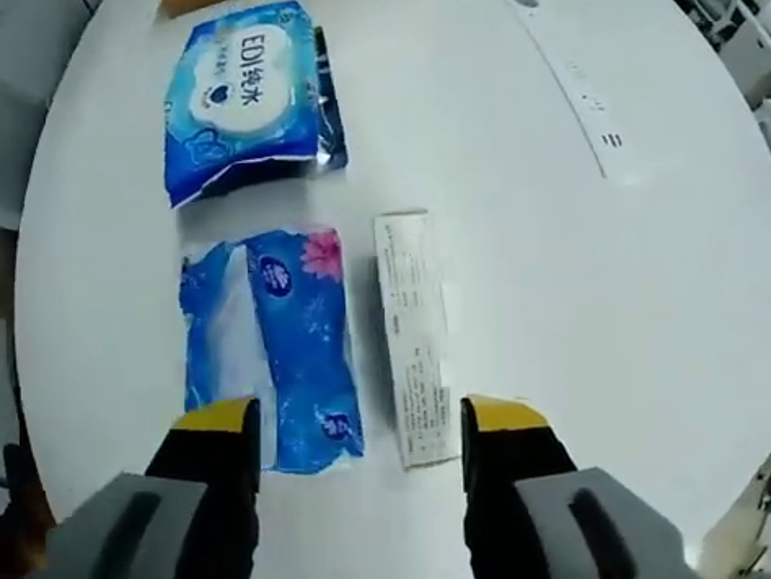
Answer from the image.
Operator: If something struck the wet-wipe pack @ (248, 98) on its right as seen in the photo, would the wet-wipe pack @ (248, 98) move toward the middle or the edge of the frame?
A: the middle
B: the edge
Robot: B
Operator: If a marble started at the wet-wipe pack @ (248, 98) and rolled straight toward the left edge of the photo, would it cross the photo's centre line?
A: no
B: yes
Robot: A
